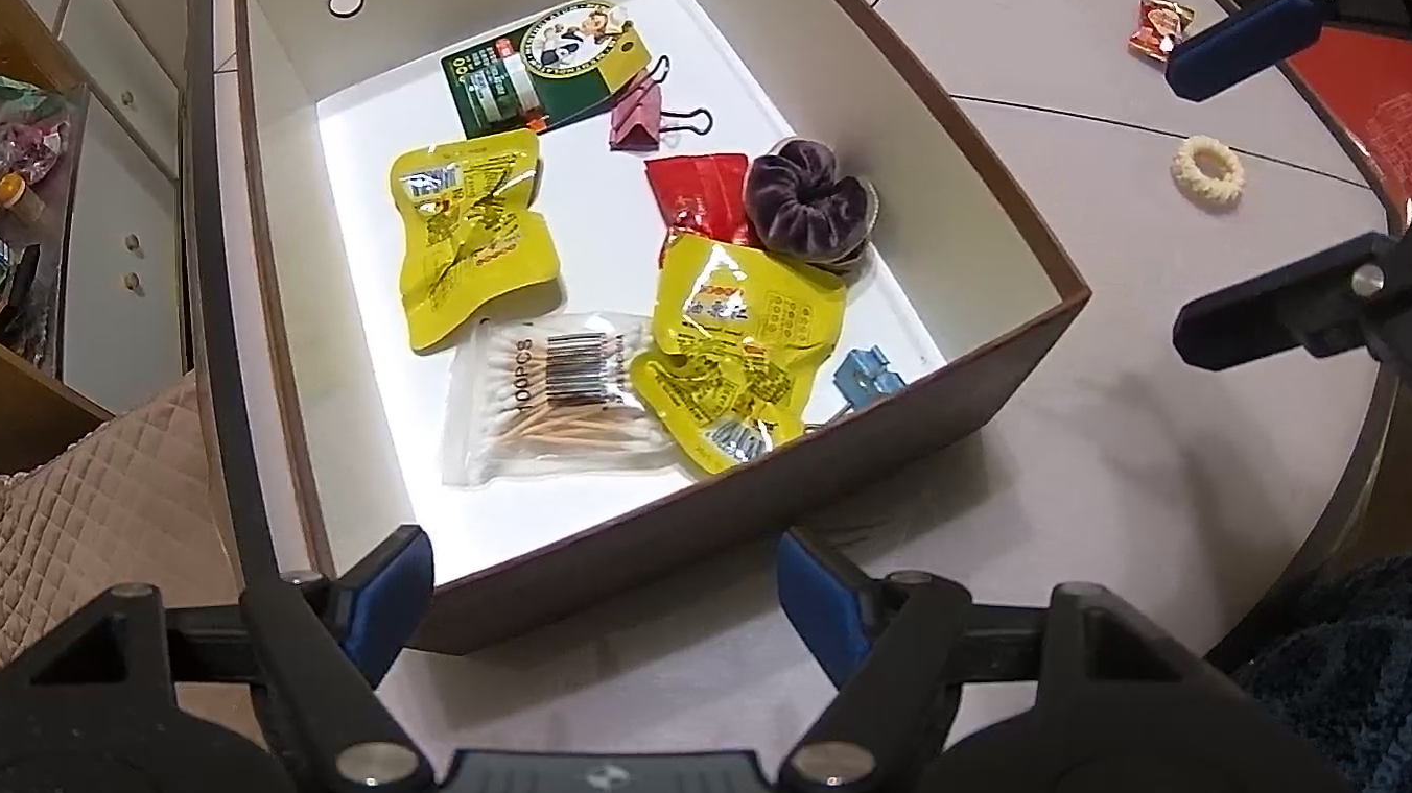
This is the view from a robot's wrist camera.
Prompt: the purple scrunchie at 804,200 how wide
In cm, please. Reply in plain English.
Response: From the image, the width of the purple scrunchie at 804,200 is estimated at 6 cm.

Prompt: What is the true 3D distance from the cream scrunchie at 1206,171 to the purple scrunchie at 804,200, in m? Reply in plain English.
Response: distance from the cream scrunchie at 1206,171 to the purple scrunchie at 804,200 is roughly 0.27 m

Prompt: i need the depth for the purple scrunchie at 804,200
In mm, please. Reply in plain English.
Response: In camera coordinates, the purple scrunchie at 804,200 has a depth of 336 mm.

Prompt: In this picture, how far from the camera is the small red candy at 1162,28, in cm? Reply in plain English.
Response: The small red candy at 1162,28 appears at a camera distance of 39 cm.

